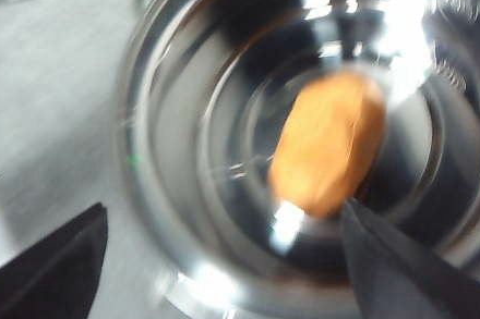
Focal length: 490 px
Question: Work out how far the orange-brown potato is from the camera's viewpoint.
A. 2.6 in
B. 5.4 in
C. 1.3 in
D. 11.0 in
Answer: D. 11.0 in

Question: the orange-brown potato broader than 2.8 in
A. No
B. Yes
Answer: A. No

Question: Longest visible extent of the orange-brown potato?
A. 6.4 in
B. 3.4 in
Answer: B. 3.4 in

